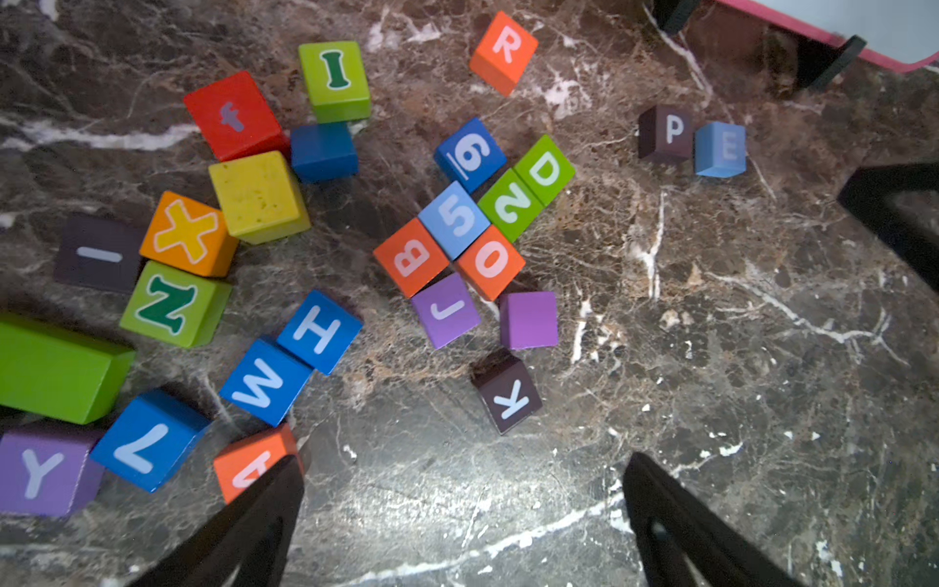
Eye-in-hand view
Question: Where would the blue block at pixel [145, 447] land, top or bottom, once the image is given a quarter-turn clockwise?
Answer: Top.

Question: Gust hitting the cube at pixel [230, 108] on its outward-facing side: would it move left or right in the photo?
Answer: Right.

